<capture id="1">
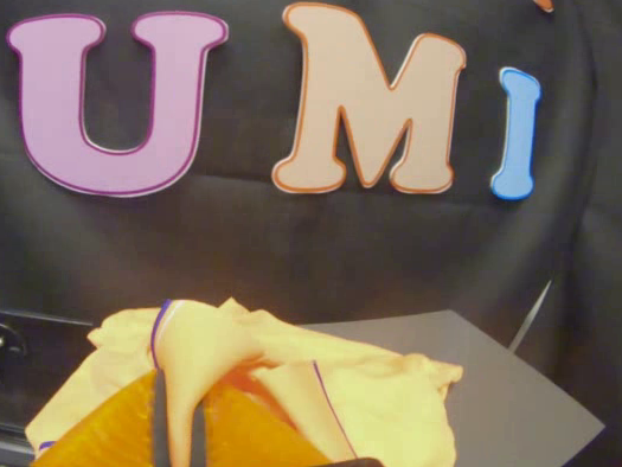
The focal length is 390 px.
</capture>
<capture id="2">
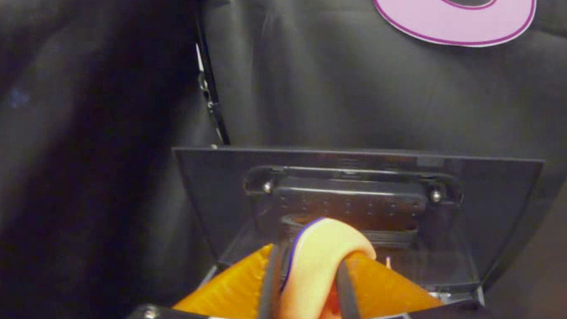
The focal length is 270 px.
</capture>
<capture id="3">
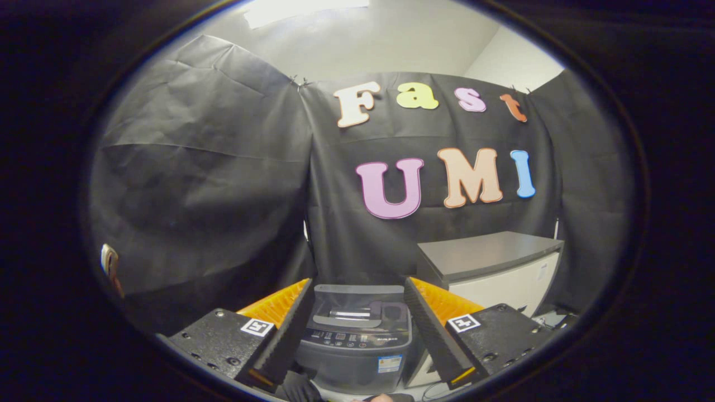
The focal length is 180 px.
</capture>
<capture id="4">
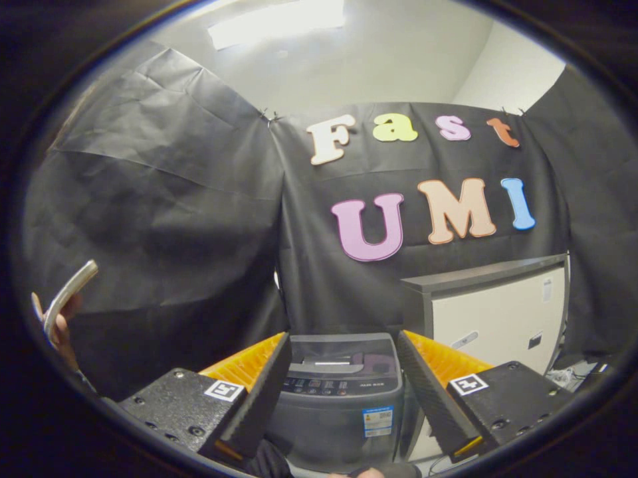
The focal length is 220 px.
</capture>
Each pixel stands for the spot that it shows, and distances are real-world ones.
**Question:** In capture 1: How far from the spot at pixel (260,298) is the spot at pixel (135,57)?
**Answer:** 17.1 inches

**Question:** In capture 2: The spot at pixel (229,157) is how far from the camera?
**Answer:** 8.1 inches

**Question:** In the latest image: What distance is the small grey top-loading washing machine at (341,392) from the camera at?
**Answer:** 13.1 inches

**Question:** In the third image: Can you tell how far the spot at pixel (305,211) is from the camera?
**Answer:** 31.2 inches

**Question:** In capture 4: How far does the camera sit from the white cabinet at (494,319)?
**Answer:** 10.5 inches

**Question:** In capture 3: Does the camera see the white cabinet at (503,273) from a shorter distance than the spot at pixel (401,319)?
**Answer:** yes

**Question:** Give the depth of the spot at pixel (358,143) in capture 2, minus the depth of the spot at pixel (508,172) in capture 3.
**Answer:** -8.9 inches

